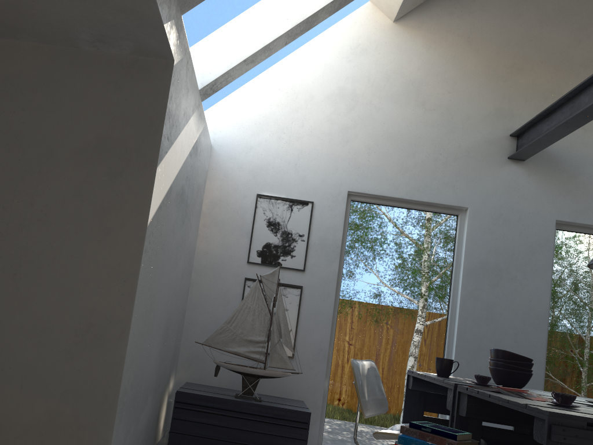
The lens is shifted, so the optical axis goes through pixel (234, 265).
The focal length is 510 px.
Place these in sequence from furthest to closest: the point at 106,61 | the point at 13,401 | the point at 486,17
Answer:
the point at 486,17 → the point at 106,61 → the point at 13,401

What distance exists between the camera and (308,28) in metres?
3.44

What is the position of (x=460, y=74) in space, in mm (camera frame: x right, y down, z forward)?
(1915, -1604, 4250)

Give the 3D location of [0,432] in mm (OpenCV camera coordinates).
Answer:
(-1062, 752, 2285)

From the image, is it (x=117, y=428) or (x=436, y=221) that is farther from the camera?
(x=436, y=221)

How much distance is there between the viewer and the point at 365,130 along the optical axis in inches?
166

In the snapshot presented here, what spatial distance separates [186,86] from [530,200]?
299 centimetres

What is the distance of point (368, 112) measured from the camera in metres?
4.24

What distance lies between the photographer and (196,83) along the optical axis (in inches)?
124

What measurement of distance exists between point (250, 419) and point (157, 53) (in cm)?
231

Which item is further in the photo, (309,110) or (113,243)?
(309,110)

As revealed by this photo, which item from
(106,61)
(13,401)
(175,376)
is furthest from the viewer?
(175,376)

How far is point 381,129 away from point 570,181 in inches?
61.9

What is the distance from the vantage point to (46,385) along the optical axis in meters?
2.30

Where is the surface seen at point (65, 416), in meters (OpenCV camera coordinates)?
(-0.77, 0.68, 2.28)

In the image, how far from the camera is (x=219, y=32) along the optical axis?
10.9ft

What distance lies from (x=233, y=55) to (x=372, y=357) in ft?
8.25

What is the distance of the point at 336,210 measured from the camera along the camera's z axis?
13.6 ft

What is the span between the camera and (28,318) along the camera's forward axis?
2.34m

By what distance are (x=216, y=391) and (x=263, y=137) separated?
210 cm

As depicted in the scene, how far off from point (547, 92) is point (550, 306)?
1769 millimetres

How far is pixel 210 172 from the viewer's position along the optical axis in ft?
13.9
